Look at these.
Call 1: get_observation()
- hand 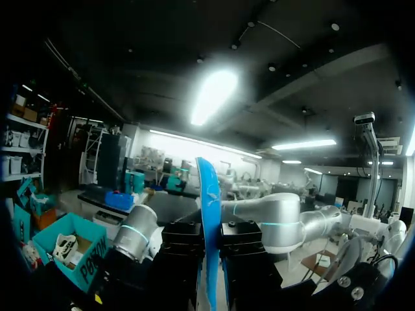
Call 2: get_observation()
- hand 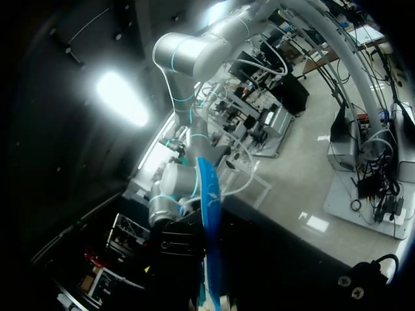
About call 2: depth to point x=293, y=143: 1.5 metres
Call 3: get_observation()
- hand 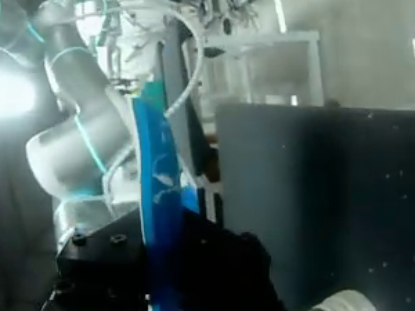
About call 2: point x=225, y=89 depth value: 1.7 metres
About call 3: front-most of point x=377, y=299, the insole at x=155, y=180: the insole at x=155, y=180
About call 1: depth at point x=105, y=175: 1.4 metres
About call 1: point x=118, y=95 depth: 3.5 metres
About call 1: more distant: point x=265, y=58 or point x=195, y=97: point x=195, y=97
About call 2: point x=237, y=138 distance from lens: 3.3 metres
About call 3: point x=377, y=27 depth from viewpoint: 0.9 metres
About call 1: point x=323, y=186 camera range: 5.2 metres
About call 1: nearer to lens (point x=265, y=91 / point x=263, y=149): point x=265, y=91
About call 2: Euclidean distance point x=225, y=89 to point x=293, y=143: 1.2 metres
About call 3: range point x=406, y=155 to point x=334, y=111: 0.1 metres
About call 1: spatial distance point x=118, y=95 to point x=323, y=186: 9.7 metres
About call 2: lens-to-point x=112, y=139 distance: 3.3 metres
